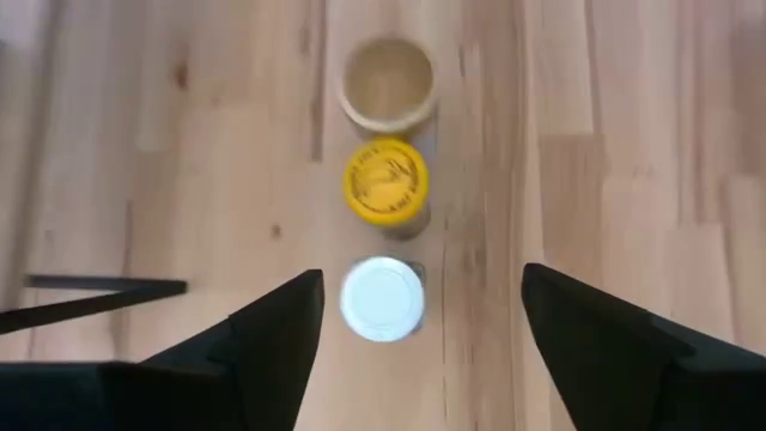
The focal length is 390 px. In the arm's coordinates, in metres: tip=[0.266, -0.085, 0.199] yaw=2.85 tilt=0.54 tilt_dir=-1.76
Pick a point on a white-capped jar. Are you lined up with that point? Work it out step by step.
White-capped jar: pixel (382, 299)
Going straight down, the gripper lands at: (417, 290)
Error right in the image ~ -0.018 m
Error up in the image ~ -0.005 m
Image right, in the arm's axes = (cos(yaw), sin(yaw)) = (cos(2.85), sin(2.85)) = (-0.958, 0.287)
Image up, in the arm's axes = (-sin(yaw), cos(yaw)) = (-0.287, -0.958)
Move = error right * image right + error up * image up = -0.018 * (-0.958, 0.287) + (-0.005) * (-0.287, -0.958) = (0.019, 0.000) m
Goal = tip + move = (0.266, -0.085) + (0.019, 0.000) = (0.285, -0.085) m
Distance to move = sqrt(0.019**2 + 0.000**2) = 0.019 m
Lined up (within 0.02 m)? 0.019 < 0.02, so yes
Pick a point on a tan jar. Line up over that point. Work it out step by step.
Tan jar: pixel (388, 84)
Going straight down, the gripper lands at: (417, 290)
Error right in the image ~ -0.015 m
Error up in the image ~ 0.117 m
Image right, in the arm's axes = (cos(yaw), sin(yaw)) = (cos(2.85), sin(2.85)) = (-0.958, 0.287)
Image up, in the arm's axes = (-sin(yaw), cos(yaw)) = (-0.287, -0.958)
Move = error right * image right + error up * image up = -0.015 * (-0.958, 0.287) + 0.117 * (-0.287, -0.958) = (-0.019, -0.116) m
Goal = tip + move = (0.266, -0.085) + (-0.019, -0.116) = (0.247, -0.201) m
Distance to move = sqrt((-0.019)**2 + (-0.116)**2) = 0.118 m
Lined up already (within 0.02 m)? 0.118 >= 0.02, so no
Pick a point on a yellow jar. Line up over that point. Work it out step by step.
Yellow jar: pixel (384, 182)
Going straight down, the gripper lands at: (417, 290)
Error right in the image ~ -0.018 m
Error up in the image ~ 0.058 m
Image right, in the arm's axes = (cos(yaw), sin(yaw)) = (cos(2.85), sin(2.85)) = (-0.958, 0.287)
Image up, in the arm's axes = (-sin(yaw), cos(yaw)) = (-0.287, -0.958)
Move = error right * image right + error up * image up = -0.018 * (-0.958, 0.287) + 0.058 * (-0.287, -0.958) = (0.001, -0.061) m
Goal = tip + move = (0.266, -0.085) + (0.001, -0.061) = (0.267, -0.146) m
Distance to move = sqrt(0.001**2 + (-0.061)**2) = 0.061 m
Lined up already (within 0.02 m)? 0.061 >= 0.02, so no
